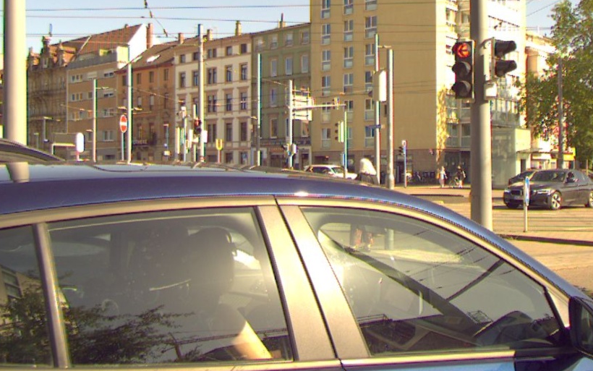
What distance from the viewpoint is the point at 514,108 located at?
68.1 meters

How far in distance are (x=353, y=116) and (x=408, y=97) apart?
671cm

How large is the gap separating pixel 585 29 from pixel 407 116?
815 inches

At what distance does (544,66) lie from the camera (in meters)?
70.0

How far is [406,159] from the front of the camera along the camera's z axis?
69.8m

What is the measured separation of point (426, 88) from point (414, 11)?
7427 millimetres

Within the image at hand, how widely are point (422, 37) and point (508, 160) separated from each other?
2060 centimetres

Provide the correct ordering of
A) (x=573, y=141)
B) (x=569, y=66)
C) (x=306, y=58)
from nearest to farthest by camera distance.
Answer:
(x=573, y=141), (x=569, y=66), (x=306, y=58)

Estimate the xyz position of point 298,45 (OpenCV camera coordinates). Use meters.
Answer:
(0.20, -14.97, 78.64)

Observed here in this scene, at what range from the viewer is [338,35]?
74787 mm

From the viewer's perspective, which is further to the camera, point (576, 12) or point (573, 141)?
point (576, 12)

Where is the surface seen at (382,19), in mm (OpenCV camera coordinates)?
(8704, -15999, 71187)

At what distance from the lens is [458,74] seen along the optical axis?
10.3m

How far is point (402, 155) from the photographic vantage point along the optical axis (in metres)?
70.2

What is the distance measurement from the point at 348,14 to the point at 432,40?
10885 millimetres

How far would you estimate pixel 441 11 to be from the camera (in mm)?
68917

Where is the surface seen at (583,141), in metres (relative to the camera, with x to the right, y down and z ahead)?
(24.09, -3.57, 60.07)

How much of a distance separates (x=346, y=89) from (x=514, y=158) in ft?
87.3

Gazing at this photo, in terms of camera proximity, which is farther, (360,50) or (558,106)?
(360,50)

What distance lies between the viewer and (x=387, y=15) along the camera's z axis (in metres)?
70.7

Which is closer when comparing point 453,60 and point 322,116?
point 453,60

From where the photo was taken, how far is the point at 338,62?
246 feet

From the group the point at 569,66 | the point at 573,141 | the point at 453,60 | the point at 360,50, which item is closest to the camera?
the point at 453,60
